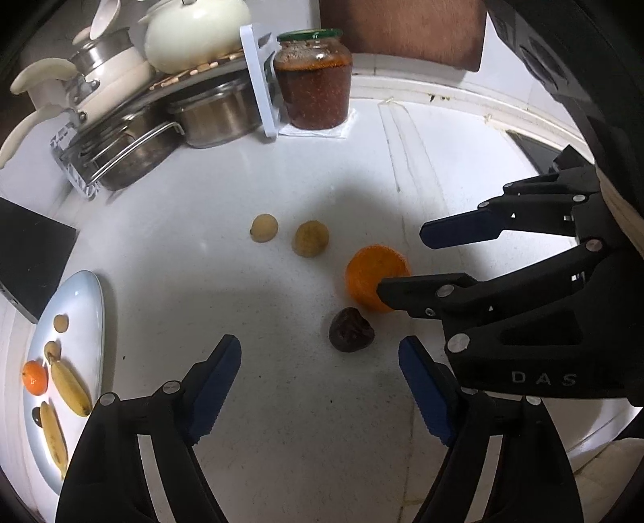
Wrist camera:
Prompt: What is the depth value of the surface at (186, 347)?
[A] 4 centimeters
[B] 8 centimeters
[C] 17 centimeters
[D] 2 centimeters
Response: [C]

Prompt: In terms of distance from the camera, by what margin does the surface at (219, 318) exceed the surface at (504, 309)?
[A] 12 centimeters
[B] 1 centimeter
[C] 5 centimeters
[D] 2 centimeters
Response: [A]

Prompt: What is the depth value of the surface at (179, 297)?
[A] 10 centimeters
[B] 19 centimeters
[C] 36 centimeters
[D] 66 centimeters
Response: [B]

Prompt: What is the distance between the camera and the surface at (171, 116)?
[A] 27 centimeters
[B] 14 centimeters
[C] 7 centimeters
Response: [A]

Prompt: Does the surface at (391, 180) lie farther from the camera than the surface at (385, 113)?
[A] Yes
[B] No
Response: [B]

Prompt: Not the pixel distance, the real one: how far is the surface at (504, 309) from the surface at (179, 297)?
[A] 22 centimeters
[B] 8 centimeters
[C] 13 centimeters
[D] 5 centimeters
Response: [A]

